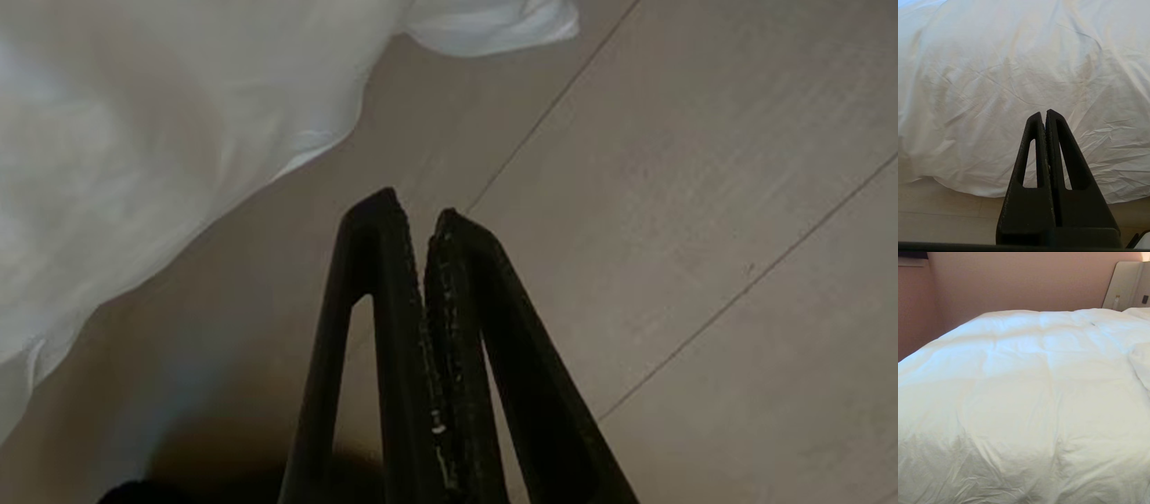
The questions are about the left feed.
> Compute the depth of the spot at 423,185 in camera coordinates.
roughly 758 millimetres
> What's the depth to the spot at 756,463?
roughly 804 millimetres
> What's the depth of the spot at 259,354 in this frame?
roughly 872 millimetres
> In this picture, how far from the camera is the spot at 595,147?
roughly 712 millimetres
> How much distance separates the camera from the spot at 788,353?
roughly 754 millimetres
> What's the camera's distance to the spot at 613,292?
roughly 763 millimetres
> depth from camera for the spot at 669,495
roughly 836 millimetres
